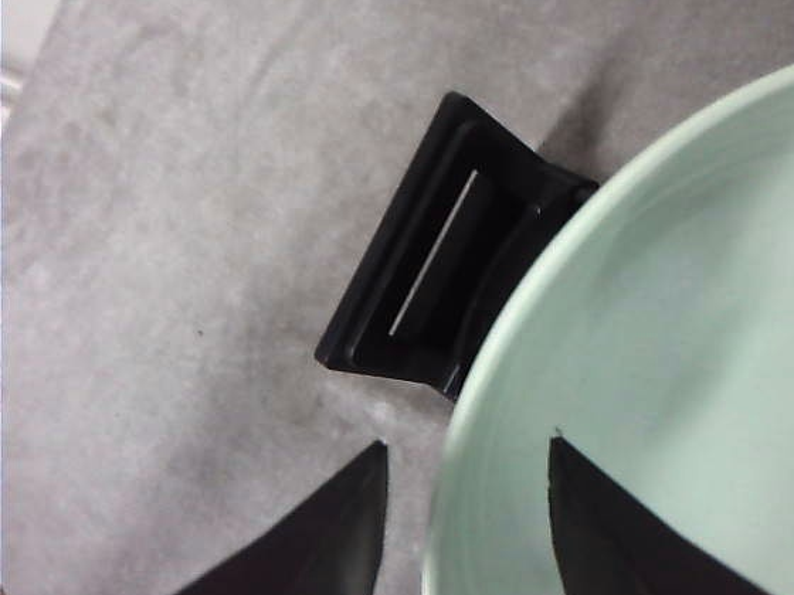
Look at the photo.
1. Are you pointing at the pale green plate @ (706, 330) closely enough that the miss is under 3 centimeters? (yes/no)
No.
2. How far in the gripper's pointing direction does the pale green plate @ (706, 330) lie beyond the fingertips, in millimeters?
Around 44 millimeters forward.
